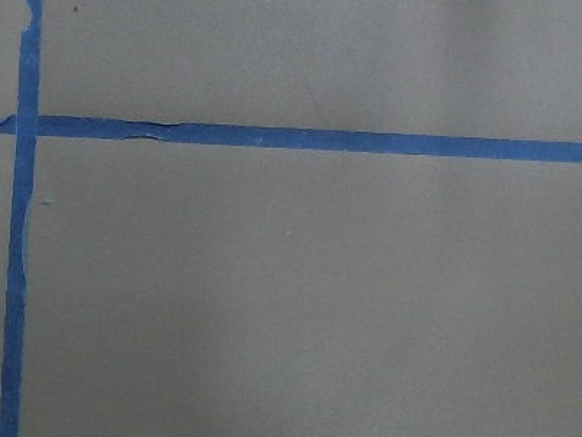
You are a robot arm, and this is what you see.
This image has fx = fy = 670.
Point column 274, row 71 has a depth from the camera of 329 millimetres.
Measured from the camera, point column 285, row 277 is 330 millimetres away.
Taking depth into account, point column 285, row 277 and point column 287, row 311 are 17 millimetres apart.
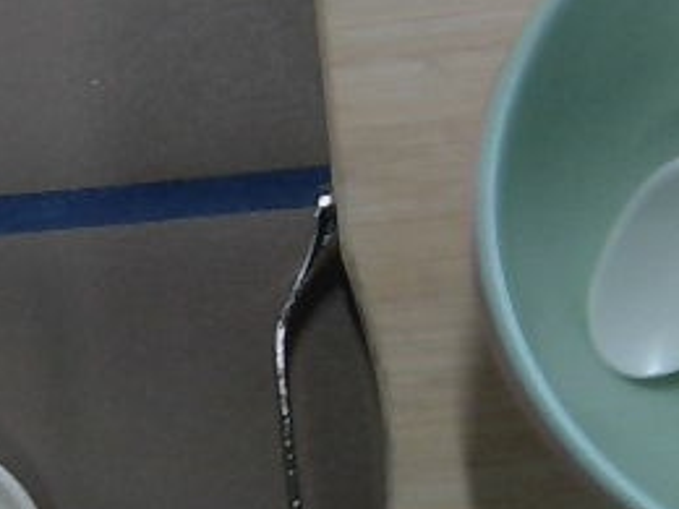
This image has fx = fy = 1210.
Point column 432, row 22 has a depth from the camera of 292 millimetres.
Measured from the camera, point column 319, row 30 is 294 millimetres away.
Taking depth into account, point column 432, row 22 and point column 557, row 351 are 92 millimetres apart.
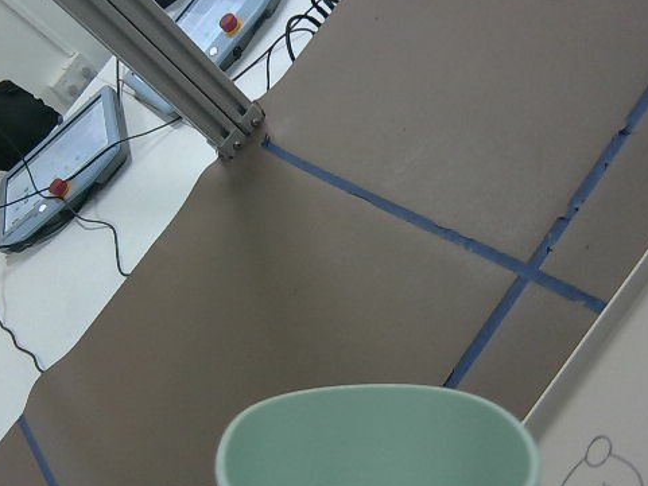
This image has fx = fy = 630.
Point column 37, row 255 has a depth from the camera of 1074 millimetres.
Measured from the camera, point column 438, row 244 is 506 millimetres away.
Taking depth into account, point column 419, row 143 and point column 37, row 255 are 774 millimetres apart.
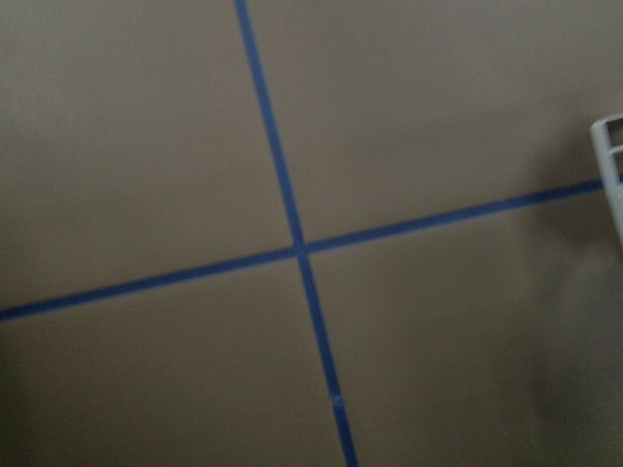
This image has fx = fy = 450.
Point column 46, row 279 has a depth from the camera of 384 millimetres.
Measured from the camera, point column 514, row 344 is 390 millimetres away.
Taking depth into account, point column 202, row 329 and point column 101, row 382 are 99 millimetres apart.
